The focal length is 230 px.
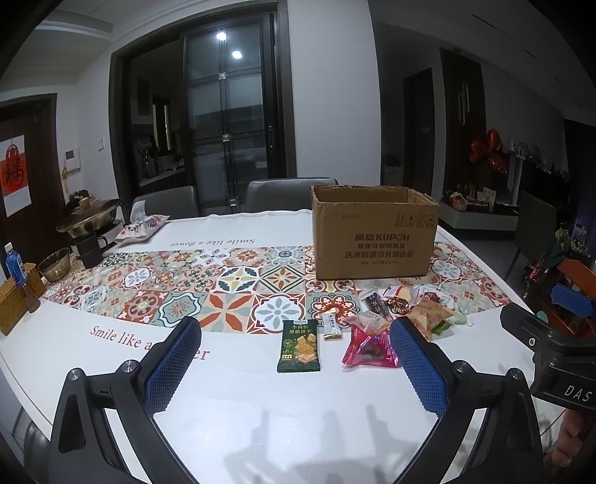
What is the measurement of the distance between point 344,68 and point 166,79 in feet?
9.375

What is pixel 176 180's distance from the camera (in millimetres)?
2515

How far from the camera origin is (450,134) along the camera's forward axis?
187.4 cm

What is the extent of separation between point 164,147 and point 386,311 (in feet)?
13.237

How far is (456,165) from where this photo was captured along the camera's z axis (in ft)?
6.632

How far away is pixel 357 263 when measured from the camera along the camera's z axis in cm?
40.7

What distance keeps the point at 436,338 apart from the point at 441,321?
0.028m

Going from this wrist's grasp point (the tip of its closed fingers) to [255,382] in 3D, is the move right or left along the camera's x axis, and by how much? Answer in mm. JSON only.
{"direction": "left", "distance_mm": 48}

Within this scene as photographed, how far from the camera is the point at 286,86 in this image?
121.1cm

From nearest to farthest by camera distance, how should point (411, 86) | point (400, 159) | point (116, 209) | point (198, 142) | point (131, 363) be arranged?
point (131, 363), point (116, 209), point (198, 142), point (411, 86), point (400, 159)

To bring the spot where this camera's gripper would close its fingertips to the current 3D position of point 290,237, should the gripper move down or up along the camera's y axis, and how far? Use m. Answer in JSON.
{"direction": "up", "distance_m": 0.078}

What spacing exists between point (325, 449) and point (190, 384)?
0.593 ft

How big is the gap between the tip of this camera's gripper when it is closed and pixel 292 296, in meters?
0.268

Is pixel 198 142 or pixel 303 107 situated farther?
pixel 198 142

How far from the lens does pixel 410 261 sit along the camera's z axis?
399 millimetres

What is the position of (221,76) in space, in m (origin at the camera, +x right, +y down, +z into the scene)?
(-0.540, -1.292, 1.245)

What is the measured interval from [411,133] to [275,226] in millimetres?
3274

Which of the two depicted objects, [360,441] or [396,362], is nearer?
[360,441]

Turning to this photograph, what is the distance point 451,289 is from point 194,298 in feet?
1.636

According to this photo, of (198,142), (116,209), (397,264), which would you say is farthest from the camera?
(198,142)

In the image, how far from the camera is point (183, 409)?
20.3 centimetres

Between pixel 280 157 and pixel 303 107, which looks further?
pixel 280 157

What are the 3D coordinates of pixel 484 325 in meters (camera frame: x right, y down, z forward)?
(0.319, 0.122, 0.272)

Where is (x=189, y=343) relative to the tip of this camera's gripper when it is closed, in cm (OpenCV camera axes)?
(-4.7, 0.6, -4.1)

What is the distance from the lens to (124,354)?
0.263m

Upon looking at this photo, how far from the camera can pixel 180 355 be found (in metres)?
0.080

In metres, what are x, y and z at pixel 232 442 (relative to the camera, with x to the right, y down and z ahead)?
(-0.066, 0.199, 0.173)
